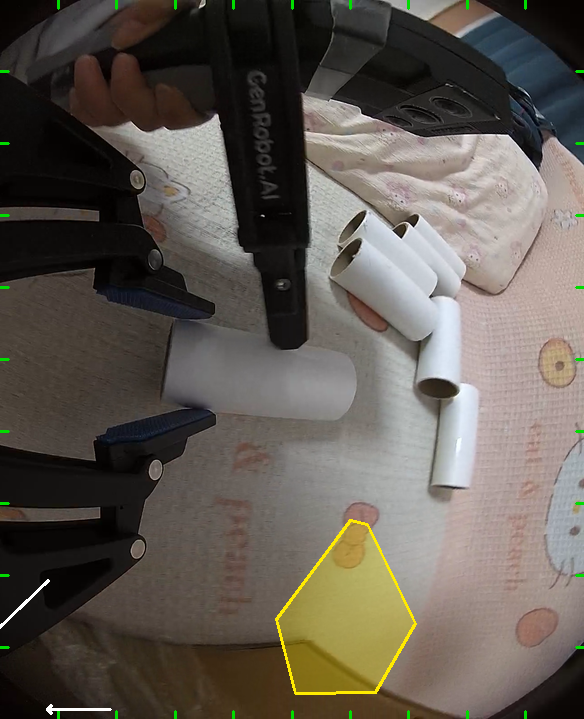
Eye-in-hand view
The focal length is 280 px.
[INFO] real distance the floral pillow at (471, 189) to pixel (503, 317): 0.183 meters
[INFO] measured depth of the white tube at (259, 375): 0.132 meters
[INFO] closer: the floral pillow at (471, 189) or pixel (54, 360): pixel (54, 360)
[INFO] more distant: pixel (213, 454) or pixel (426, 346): pixel (426, 346)
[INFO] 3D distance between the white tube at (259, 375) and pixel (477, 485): 0.287 meters
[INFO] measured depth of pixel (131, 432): 0.074 meters
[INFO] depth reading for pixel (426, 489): 0.210 meters
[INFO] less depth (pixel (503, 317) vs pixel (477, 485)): pixel (477, 485)
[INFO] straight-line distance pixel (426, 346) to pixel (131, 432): 0.238 meters
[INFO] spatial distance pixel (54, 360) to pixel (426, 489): 0.302 meters
